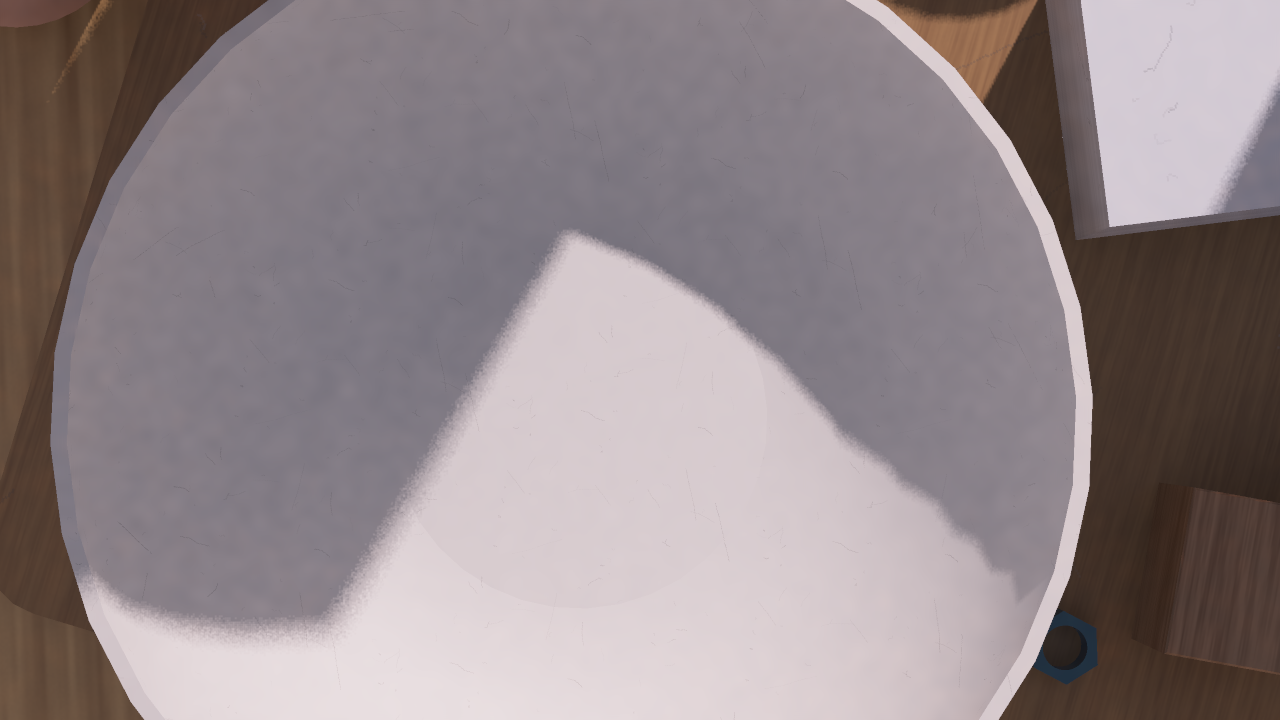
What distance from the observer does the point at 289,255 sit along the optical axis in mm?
491

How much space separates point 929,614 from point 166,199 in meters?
0.17

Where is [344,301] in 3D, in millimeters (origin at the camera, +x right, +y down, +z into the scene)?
(-59, -12, 499)

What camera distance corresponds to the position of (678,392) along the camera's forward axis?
1.642ft

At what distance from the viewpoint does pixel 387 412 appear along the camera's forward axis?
50.0 centimetres

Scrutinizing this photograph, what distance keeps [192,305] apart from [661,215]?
0.312 feet

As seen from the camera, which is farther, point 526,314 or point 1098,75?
point 526,314

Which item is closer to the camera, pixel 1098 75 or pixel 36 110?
pixel 1098 75

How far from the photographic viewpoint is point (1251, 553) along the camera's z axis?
1.548ft

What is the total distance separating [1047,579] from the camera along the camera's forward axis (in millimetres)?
450

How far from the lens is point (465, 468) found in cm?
50.0

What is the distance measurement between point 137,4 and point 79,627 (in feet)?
0.42

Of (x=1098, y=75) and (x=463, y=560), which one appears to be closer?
(x=1098, y=75)

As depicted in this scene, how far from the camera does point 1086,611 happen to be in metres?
0.50

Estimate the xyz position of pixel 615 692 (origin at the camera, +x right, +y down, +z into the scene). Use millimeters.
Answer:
(-5, 67, 496)

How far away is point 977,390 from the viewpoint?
48.0 centimetres

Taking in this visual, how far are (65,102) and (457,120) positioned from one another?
8.3 centimetres
